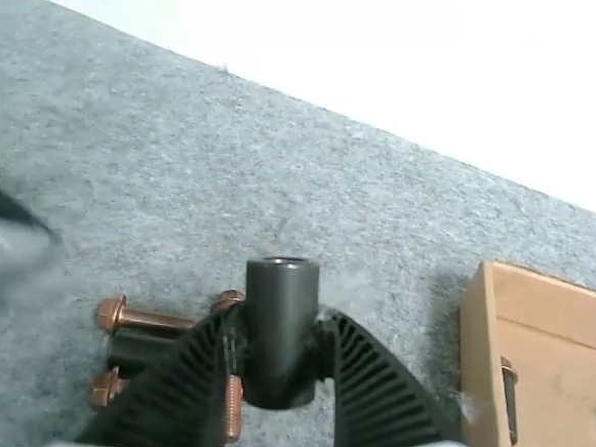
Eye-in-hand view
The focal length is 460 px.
What's the additional depth of the point at x=477, y=178 compared with the black sleeve near x=281, y=324 in millimeters? Roughly is fine. Say it as you would aloud.
Answer:
Three hundred five millimetres
Camera-to-point at x=216, y=158 range in millimeters? Roughly is fine. Say it as you would aloud.
Answer:
Three hundred fifty-six millimetres
how far is the black sleeve near x=281, y=324 from the point at x=441, y=122 in real life
Report lengths in millimeters. Roughly is fine. Say it as you would aloud.
Answer:
Three hundred sixty-two millimetres
In this picture, how far from the camera is the point at x=564, y=108 in millimeters? Roughly is fine. Say it as you would aloud.
Answer:
Three hundred eighty-seven millimetres
Find the depth of the point at x=321, y=154. Report lengths in millimeters. Roughly is fine. Say it as you would aloud.
Answer:
Three hundred ninety-five millimetres
